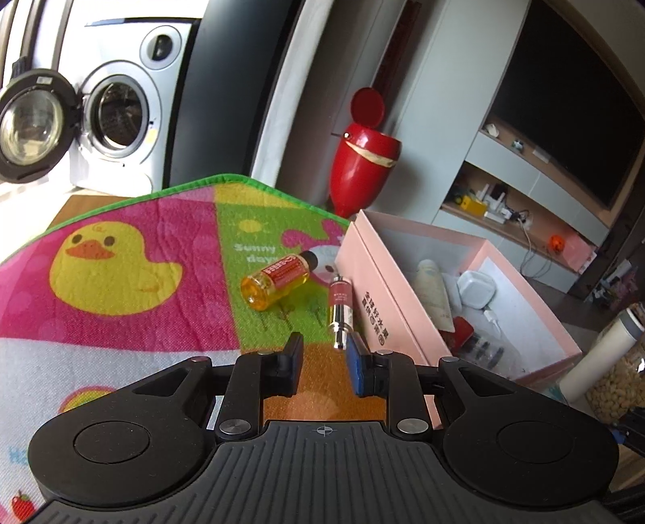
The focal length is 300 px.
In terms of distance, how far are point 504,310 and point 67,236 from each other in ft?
1.59

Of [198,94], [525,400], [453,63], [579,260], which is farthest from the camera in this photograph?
[579,260]

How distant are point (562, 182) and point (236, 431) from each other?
255.8cm

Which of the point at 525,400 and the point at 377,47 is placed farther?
the point at 377,47

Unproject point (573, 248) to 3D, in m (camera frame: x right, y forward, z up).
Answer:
(2.222, 1.994, 0.150)

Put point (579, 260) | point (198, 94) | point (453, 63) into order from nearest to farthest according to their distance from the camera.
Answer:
point (198, 94) < point (453, 63) < point (579, 260)

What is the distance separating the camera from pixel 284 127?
103.9 centimetres

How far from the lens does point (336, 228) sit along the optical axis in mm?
377

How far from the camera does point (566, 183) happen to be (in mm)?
1694

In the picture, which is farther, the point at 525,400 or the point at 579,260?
the point at 579,260

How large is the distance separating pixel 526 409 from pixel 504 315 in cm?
31.1

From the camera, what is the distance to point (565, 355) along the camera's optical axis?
223mm

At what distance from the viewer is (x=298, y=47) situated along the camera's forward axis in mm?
858

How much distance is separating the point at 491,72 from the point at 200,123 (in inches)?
58.62

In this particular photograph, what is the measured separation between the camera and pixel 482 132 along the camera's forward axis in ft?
4.69

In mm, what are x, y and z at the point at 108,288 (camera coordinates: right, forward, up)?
(-167, 190, -18)

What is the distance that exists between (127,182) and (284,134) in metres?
0.75

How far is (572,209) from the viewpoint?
167.8cm

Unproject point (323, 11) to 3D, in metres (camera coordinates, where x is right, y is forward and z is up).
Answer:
(0.000, 0.771, 0.880)

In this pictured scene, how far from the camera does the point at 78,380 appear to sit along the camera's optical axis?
12.7cm

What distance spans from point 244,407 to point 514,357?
0.948ft

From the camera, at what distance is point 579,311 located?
1.97 meters

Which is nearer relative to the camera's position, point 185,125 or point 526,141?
point 185,125
